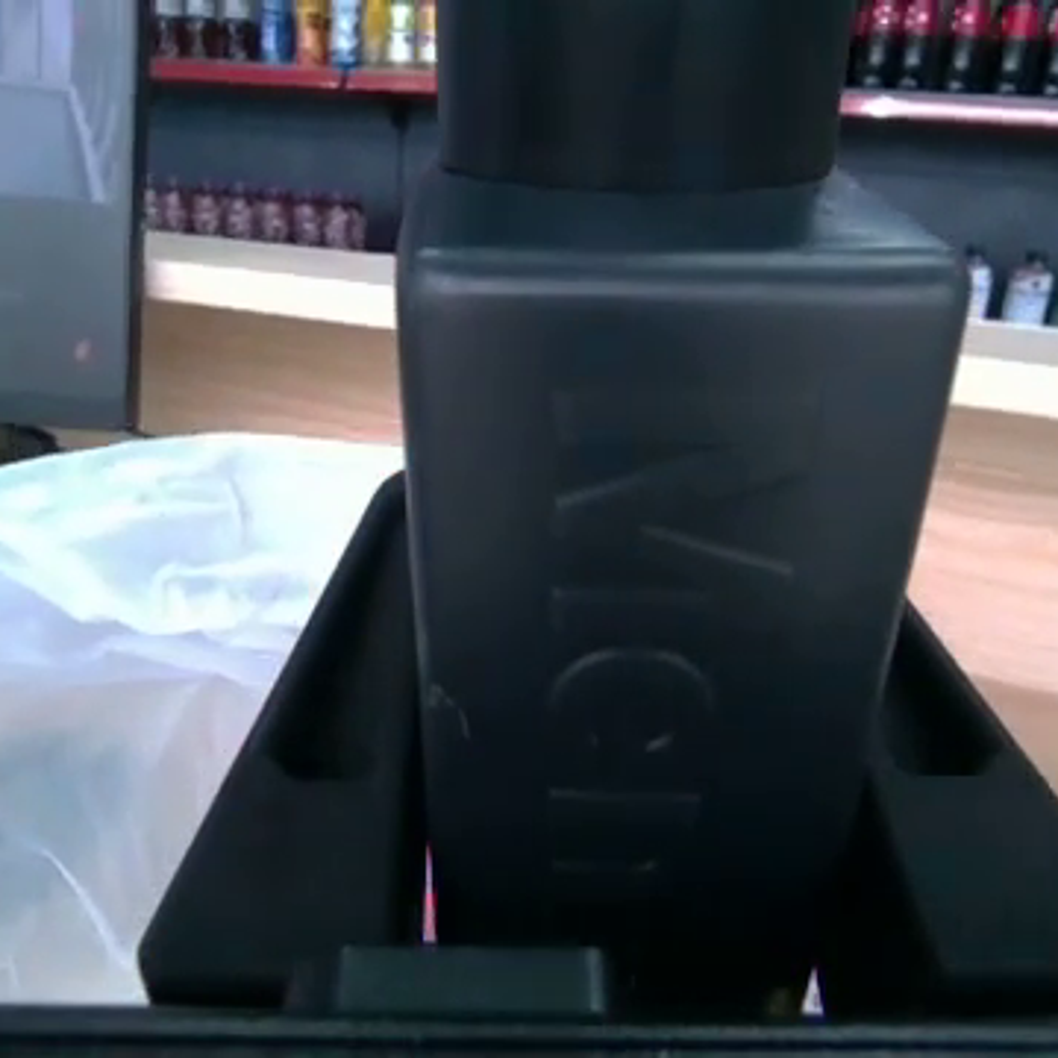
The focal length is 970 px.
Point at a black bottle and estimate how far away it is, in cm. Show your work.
Location: (671, 442)
Opposite edges: (409, 505), (921, 505)
Size in the image = 921 − 409 = 512 px
Physical size ≈ 3.3 cm
Distance = focal length × physical size ÷ size in the image = 970 × 3.3 ÷ 512 = 6.3 cm
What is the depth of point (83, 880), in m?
0.29
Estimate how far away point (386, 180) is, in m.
1.78
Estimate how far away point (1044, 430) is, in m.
0.43
